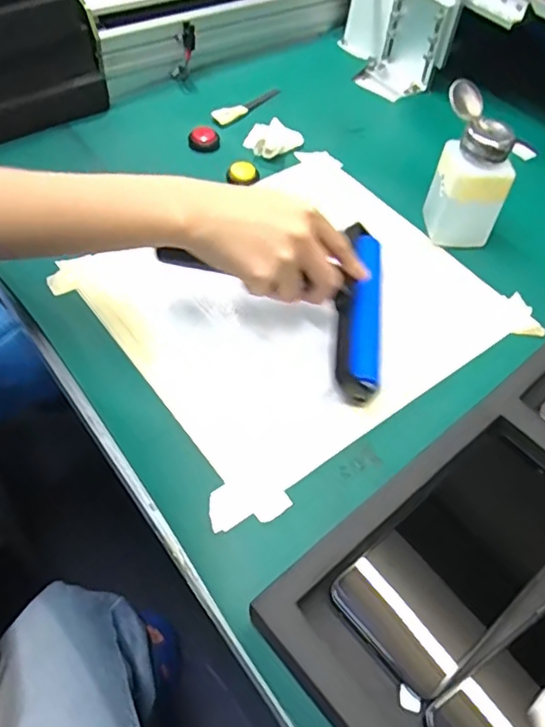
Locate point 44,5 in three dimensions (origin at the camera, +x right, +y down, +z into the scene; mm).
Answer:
(-210, -330, 538)

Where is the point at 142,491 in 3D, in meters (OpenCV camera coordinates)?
(-0.084, 0.083, 0.379)

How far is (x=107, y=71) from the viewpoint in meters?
0.605

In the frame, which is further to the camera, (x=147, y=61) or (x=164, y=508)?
(x=147, y=61)

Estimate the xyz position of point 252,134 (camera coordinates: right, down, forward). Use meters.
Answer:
(-0.020, -0.234, 0.597)

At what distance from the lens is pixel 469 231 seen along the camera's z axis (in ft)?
1.698

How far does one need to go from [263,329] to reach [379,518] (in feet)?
0.626

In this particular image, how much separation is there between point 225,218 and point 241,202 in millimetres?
18

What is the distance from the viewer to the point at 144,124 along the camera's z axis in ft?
2.132

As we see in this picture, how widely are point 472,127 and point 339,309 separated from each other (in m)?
0.188

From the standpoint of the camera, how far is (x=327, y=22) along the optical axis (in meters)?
0.745

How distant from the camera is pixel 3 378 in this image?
572 millimetres

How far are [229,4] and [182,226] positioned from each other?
1.371ft

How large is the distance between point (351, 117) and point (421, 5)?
0.147 meters

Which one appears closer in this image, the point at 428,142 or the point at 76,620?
the point at 76,620

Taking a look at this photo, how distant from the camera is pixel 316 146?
24.23 inches

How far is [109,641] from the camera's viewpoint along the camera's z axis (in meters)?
0.526

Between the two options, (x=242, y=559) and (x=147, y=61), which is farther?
(x=147, y=61)

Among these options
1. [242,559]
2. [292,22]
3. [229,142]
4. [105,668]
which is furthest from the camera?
[292,22]

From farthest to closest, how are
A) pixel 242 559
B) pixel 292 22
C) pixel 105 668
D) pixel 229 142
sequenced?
pixel 292 22
pixel 229 142
pixel 105 668
pixel 242 559

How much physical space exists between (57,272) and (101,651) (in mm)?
326

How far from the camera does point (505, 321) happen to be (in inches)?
19.08

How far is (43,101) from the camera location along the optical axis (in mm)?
581
